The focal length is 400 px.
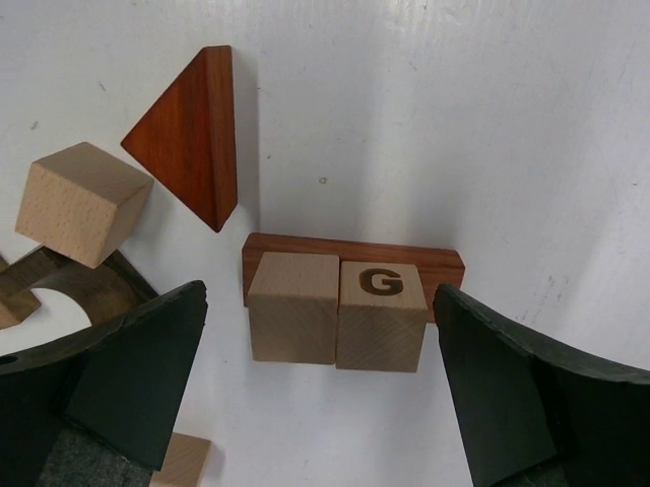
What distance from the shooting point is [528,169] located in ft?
0.500

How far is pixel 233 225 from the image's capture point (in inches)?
6.60

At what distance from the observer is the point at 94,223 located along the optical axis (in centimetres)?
13.7

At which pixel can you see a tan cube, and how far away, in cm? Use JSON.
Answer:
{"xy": [81, 203], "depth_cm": 13.3}

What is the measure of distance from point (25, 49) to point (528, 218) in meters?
0.197

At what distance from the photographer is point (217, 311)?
0.189 meters

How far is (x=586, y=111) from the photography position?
0.464ft

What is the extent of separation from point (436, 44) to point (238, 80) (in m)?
0.069

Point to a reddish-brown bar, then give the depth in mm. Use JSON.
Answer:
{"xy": [350, 248], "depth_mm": 164}

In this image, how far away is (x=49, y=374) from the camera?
69 millimetres

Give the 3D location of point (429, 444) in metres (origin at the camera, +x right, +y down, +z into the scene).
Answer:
(0.055, 0.118, 0.230)

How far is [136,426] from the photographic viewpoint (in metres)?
0.099

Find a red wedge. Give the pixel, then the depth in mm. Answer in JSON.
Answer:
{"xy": [192, 132], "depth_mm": 121}

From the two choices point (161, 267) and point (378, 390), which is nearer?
point (161, 267)

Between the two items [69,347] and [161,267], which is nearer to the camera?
[69,347]

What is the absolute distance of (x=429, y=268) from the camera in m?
0.159

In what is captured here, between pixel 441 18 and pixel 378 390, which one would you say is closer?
pixel 441 18

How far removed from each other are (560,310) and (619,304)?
26 mm

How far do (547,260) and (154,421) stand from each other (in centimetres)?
16.0

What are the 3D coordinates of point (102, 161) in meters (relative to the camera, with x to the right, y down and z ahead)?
(-0.087, -0.030, 0.148)
